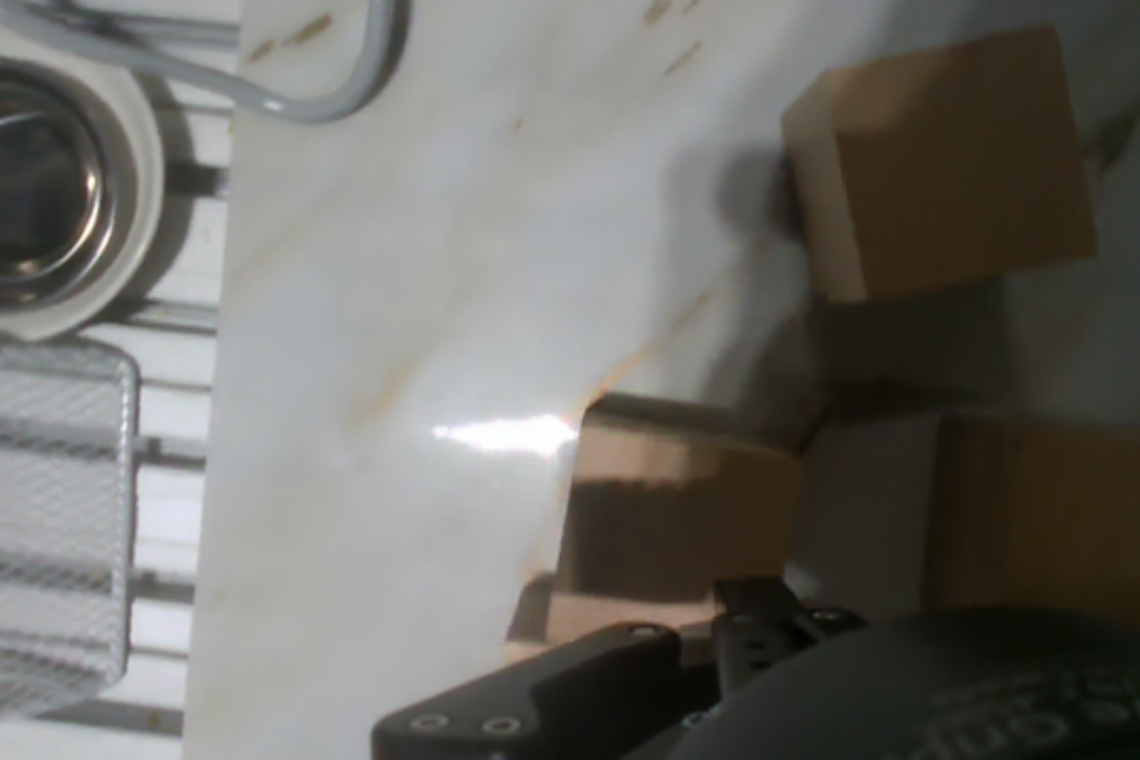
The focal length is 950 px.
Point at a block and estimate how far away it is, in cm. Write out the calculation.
Location: (934, 144)
Endpoints: (799, 197), (1077, 138)
Size in the image = √((1077 - 799)² + (197 - 138)²) = 284 px
Real size ≈ 7.4 cm
Distance from the camera = focal length · real size / size in the image = 950 · 7.4 / 284 = 24.8 cm
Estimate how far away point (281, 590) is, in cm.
31.2
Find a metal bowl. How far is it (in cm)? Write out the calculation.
Location: (17, 199)
Endpoints: (18, 309), (19, 62)
Size in the image = √((19 - 18)² + (309 - 62)²) = 247 px
Real size ≈ 7.4 cm
Distance from the camera = focal length · real size / size in the image = 950 · 7.4 / 247 = 28.5 cm
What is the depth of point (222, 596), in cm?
31.3
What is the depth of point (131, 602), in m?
0.314
